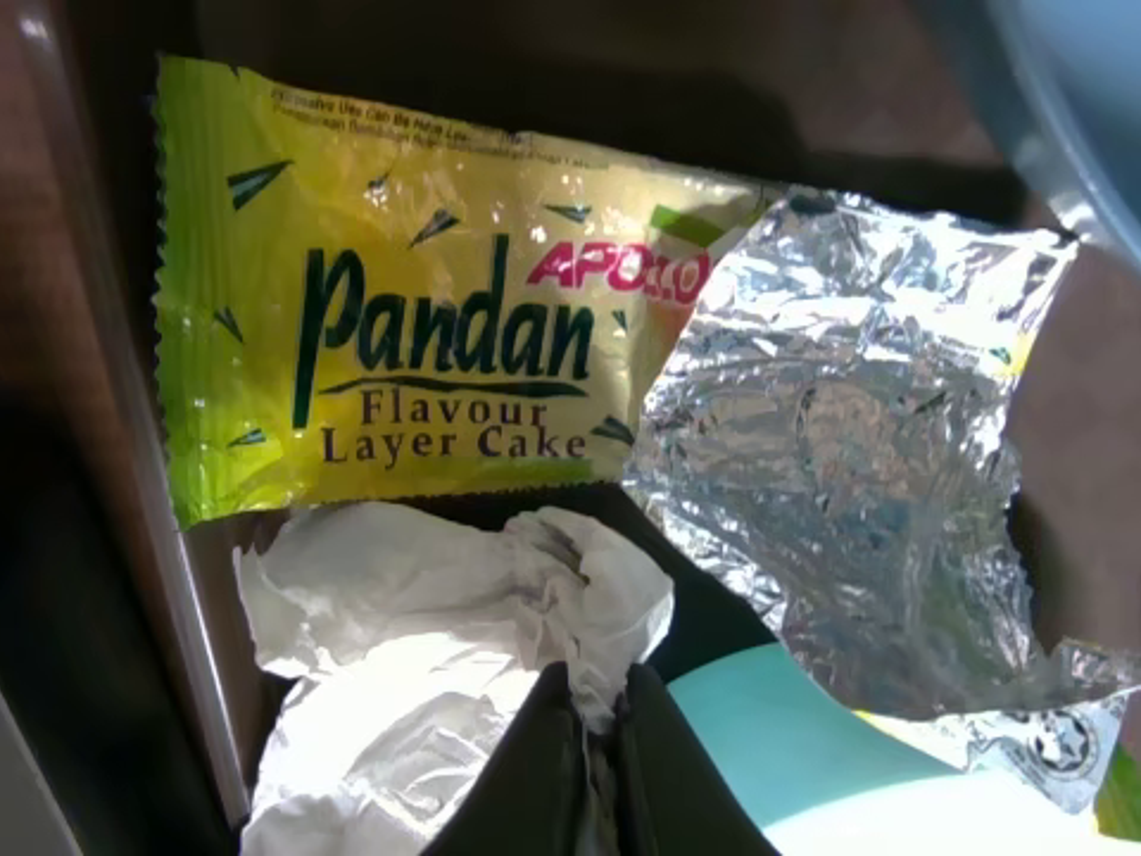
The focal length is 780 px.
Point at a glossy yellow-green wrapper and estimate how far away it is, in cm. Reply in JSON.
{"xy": [433, 274], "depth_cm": 10.5}
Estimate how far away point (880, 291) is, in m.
0.11
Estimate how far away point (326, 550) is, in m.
0.12
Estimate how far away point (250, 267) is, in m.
0.10
